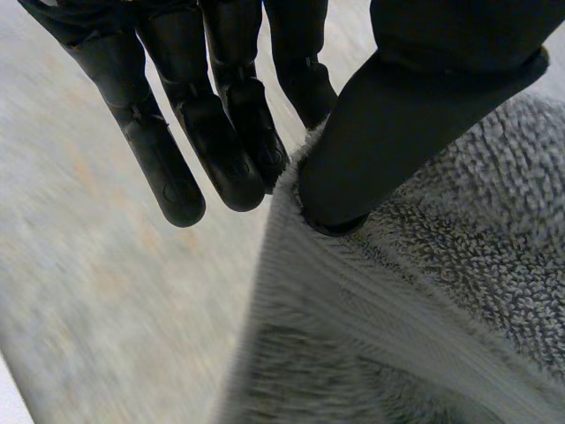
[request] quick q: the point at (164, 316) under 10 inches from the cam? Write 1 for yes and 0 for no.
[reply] 0
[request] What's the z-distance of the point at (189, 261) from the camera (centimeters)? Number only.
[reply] 56.0
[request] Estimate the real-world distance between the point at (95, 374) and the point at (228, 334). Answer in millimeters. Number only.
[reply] 208
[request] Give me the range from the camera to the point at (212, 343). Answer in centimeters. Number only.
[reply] 54.5
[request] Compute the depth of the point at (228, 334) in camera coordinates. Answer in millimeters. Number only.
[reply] 549
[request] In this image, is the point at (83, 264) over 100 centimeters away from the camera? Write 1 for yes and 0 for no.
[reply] 0
